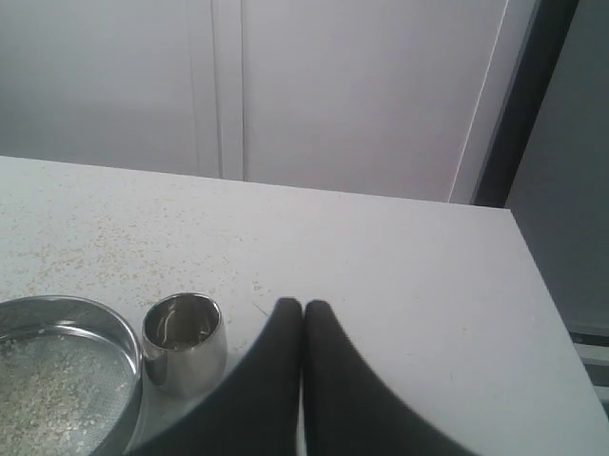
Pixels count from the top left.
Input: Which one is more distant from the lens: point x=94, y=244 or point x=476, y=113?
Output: Point x=476, y=113.
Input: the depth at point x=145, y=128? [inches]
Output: Approximately 43.1 inches.
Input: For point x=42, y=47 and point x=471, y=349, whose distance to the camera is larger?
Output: Point x=42, y=47.
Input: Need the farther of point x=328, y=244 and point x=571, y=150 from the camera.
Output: Point x=571, y=150.
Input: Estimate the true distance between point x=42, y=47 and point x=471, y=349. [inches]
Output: Approximately 40.4 inches.
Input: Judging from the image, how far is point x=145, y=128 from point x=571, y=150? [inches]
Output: Approximately 36.4 inches.
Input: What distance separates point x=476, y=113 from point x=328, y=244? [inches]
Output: Approximately 19.6 inches.
